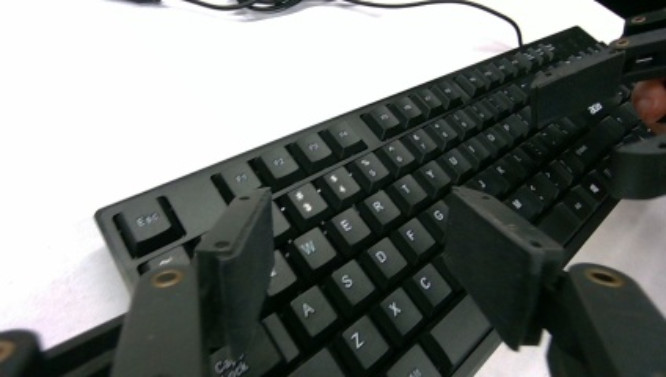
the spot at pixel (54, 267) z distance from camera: 12.6 cm.
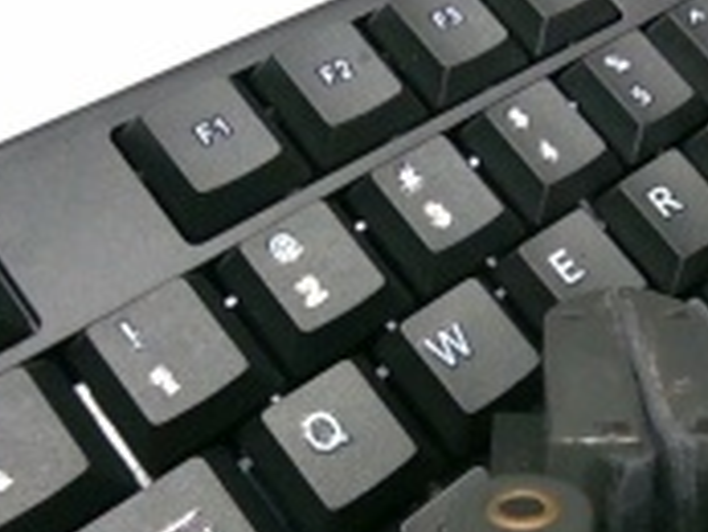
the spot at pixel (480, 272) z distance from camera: 11.7 cm.
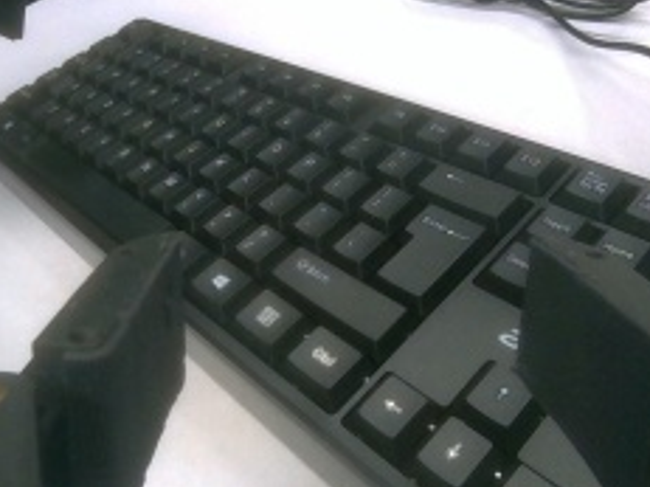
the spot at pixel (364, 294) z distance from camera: 18.4 cm.
